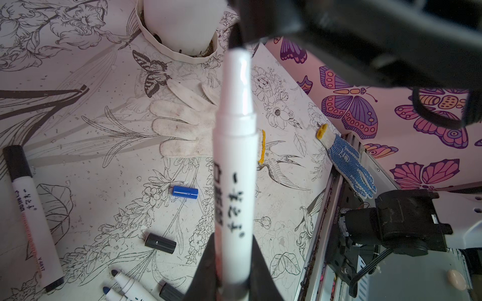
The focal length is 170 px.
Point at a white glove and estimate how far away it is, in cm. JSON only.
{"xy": [198, 114], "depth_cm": 30.0}
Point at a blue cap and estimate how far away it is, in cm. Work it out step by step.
Pixel: (181, 191)
Edge pixels: (172, 190), (198, 194)
Size in the image = √((198 - 172)² + (194 - 190)²) = 26 px
Physical size ≈ 3.5 cm
Depth = focal length × physical size / size in the image = 170 × 3.5 / 26 = 22.9 cm
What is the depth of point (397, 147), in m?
0.502
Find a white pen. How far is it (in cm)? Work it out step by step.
Pixel: (230, 256)
Edge pixels: (213, 173), (255, 173)
Size in the image = 255 - 213 = 42 px
Physical size ≈ 1.3 cm
Depth = focal length × physical size / size in the image = 170 × 1.3 / 42 = 5.3 cm
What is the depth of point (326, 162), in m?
0.436
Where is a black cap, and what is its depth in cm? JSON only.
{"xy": [158, 242], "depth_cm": 19.8}
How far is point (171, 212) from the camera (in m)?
0.227
